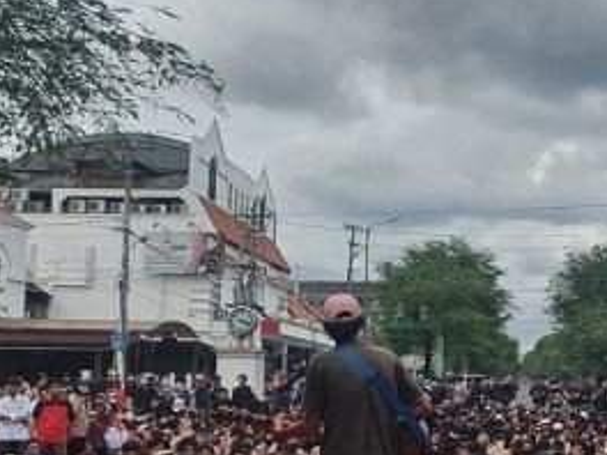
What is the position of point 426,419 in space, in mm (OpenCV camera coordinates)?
(527, 823, 4932)

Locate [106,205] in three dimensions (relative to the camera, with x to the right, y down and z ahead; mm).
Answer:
(-8310, -911, 50551)

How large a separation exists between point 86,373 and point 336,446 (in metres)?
28.5

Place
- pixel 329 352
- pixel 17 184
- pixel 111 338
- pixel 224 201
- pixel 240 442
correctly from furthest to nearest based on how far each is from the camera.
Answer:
1. pixel 224 201
2. pixel 111 338
3. pixel 240 442
4. pixel 17 184
5. pixel 329 352

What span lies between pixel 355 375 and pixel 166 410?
63.4 feet

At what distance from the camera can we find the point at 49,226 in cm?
4813

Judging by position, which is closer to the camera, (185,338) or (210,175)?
(185,338)

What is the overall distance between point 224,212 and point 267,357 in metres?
9.84

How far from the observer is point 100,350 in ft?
120

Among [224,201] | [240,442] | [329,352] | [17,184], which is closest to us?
[329,352]

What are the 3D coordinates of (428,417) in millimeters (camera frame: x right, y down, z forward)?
(537, 814, 4935)

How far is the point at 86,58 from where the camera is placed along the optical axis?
761 cm

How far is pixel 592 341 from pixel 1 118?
54.0 meters

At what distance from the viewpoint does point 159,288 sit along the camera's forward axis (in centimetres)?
4720

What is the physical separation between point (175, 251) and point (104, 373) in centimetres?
1105

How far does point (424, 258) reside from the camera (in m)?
66.9

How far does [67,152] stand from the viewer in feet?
25.6

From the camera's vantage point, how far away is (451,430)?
64.2 feet

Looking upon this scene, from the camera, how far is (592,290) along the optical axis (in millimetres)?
73309

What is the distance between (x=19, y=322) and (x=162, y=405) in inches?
571

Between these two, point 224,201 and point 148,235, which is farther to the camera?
point 224,201

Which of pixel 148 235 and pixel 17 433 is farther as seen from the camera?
pixel 148 235

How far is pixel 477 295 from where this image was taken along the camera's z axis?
65467 millimetres
